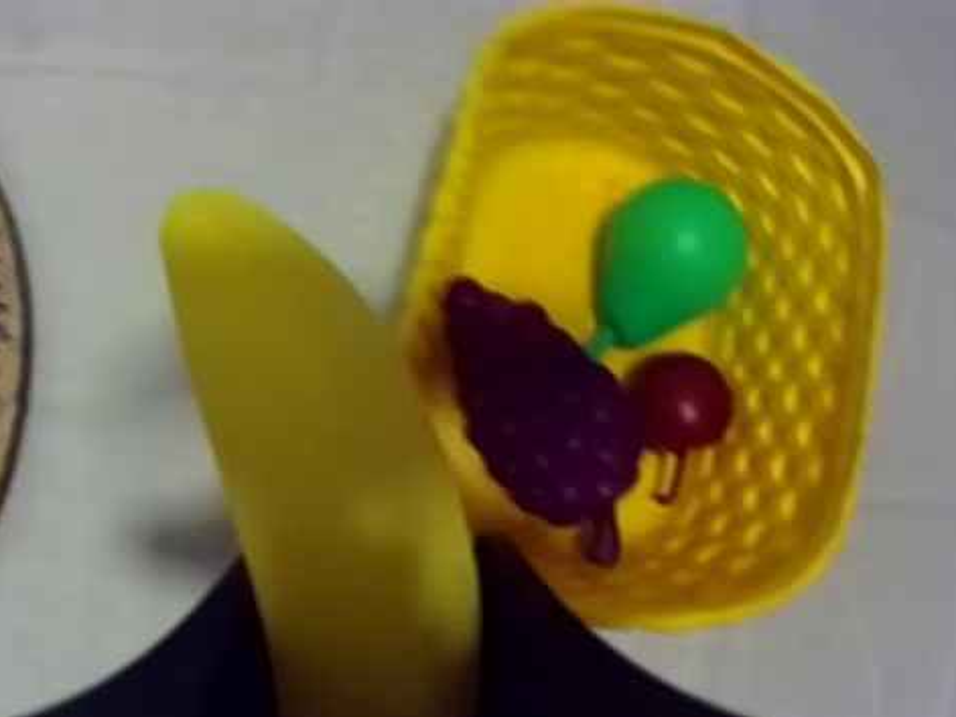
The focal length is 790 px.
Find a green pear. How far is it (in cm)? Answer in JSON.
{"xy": [670, 254], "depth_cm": 30.1}
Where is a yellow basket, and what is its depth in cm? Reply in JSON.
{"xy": [841, 265], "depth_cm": 28.2}
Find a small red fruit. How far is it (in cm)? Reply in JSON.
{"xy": [685, 401], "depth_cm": 30.0}
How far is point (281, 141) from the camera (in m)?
0.343
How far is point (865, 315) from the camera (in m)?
0.257
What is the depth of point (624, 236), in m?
0.313
